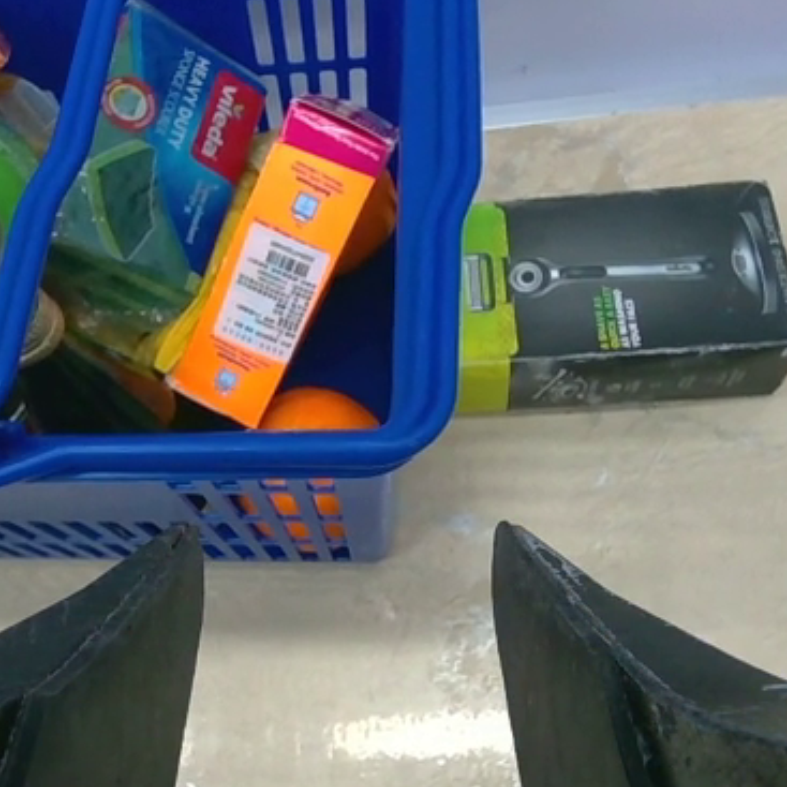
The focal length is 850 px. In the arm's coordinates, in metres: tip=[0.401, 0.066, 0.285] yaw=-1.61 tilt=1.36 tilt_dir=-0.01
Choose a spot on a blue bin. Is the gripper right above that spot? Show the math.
Blue bin: at (350, 5)
Going straight down, the gripper lands at: (430, 749)
Gap right in the picture ≈ -0.015 m
Gap up in the picture ≈ 0.318 m
Picture right, in the arm's axes = (cos(yaw), sin(yaw)) = (cos(-1.61), sin(-1.61)) = (-0.039, -0.999)
Picture up, in the arm's axes = (-sin(yaw), cos(yaw)) = (0.999, -0.039)
Move = gap right · picture right + gap up · picture up = -0.015 · (-0.039, -0.999) + 0.318 · (0.999, -0.039) = (0.318, 0.003) m
Target = tip + move = (0.401, 0.066) + (0.318, 0.003) = (0.719, 0.069) m
Length of the move = √(0.318² + 0.003²) = 0.318 m
Lined up (within 0.02 m)? 0.318 ≥ 0.02, so no
